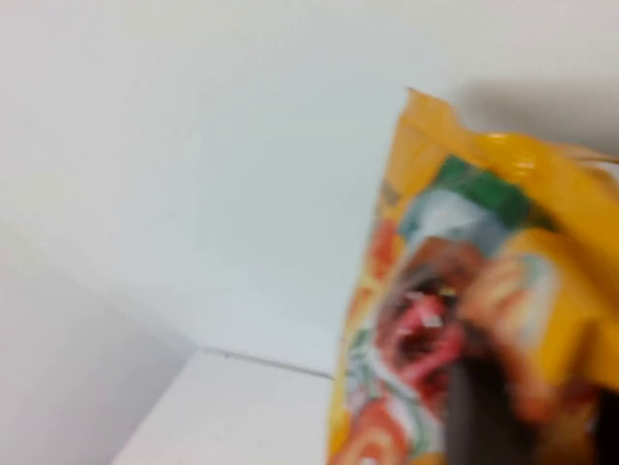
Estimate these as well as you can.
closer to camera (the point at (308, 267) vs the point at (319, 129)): The point at (319, 129).
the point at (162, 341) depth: 1093 millimetres.
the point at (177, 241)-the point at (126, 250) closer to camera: The point at (177, 241).
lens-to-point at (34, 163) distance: 646 millimetres.
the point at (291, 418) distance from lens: 706 millimetres.
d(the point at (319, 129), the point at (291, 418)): 469 millimetres.
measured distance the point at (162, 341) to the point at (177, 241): 542 millimetres.
